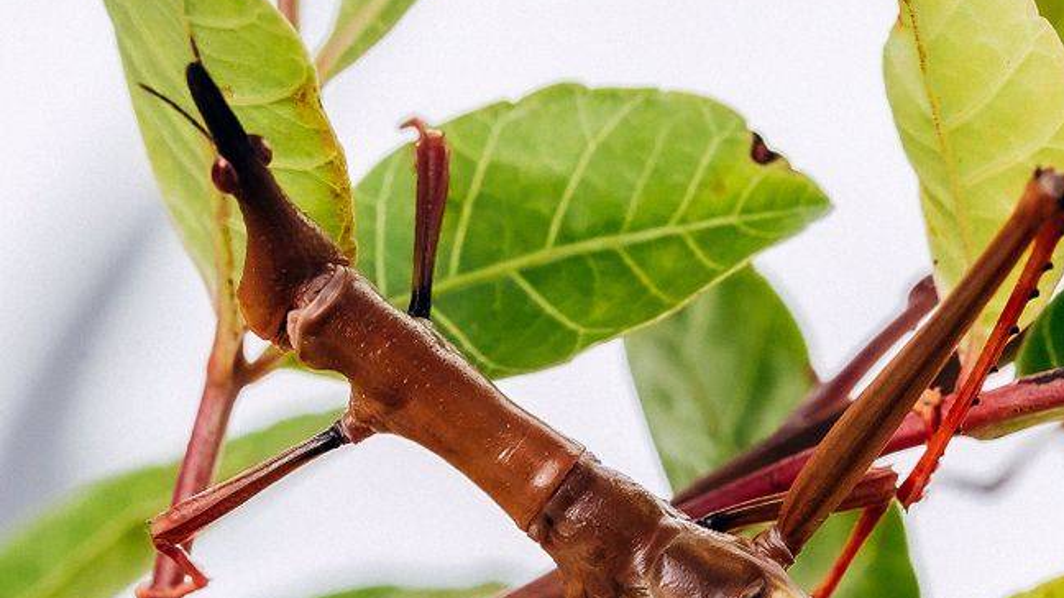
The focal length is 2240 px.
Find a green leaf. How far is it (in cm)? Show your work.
Pixel: (582, 217)
Edge pixels: (362, 266), (805, 178)
Apparent size = √((805 − 362)² + (266 − 178)²) = 452 px
Physical size ≈ 3.4 cm
Distance from the camera = focal length × physical size / apparent size = 2240 × 3.4 / 452 = 16.8 cm
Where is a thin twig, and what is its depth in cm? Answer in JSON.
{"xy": [169, 580], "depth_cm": 16.3}
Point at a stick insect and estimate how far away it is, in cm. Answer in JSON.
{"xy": [677, 585], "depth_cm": 15.9}
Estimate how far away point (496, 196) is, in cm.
17.2
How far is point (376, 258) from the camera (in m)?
0.178
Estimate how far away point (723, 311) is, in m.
0.201
